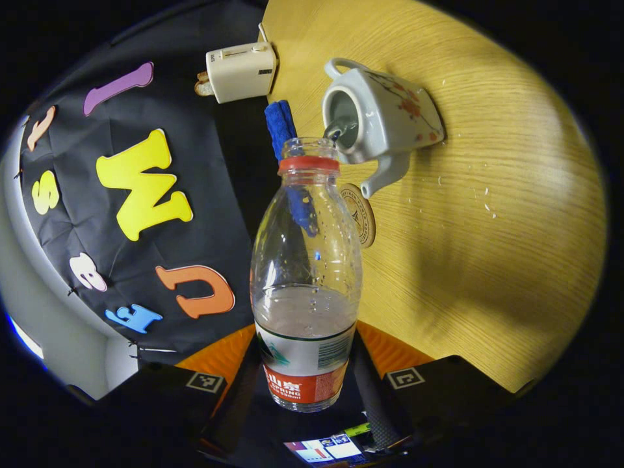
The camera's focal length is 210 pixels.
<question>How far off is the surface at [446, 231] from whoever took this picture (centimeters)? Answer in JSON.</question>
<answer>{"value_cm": 16}</answer>
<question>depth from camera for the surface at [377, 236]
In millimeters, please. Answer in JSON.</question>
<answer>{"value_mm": 287}</answer>
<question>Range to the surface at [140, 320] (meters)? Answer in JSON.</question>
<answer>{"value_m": 0.64}</answer>
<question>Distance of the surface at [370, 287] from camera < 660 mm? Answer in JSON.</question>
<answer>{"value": true}</answer>
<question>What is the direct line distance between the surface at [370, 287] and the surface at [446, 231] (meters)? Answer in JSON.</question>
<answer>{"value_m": 0.23}</answer>
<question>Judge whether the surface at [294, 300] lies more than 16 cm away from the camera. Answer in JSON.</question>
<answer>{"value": false}</answer>
